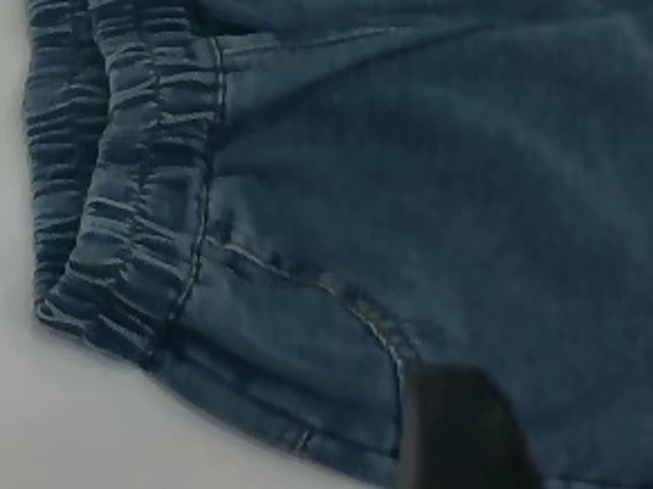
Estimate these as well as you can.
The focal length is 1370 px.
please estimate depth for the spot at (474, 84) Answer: The spot at (474, 84) sits about 551 mm away.
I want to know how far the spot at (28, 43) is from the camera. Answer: 540 mm from the camera.
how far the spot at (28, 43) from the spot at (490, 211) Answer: I get 194 mm.
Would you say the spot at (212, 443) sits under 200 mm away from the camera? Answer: no
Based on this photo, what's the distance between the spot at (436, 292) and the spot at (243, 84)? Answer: Approximately 109 mm.
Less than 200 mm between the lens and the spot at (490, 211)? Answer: no
